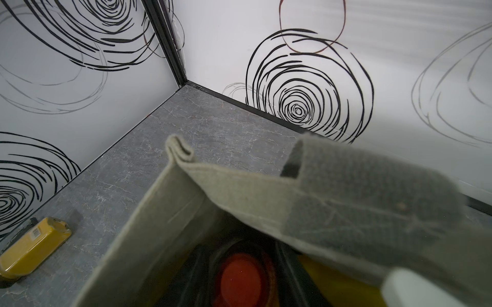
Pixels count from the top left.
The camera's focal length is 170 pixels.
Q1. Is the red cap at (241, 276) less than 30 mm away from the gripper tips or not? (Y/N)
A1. Y.

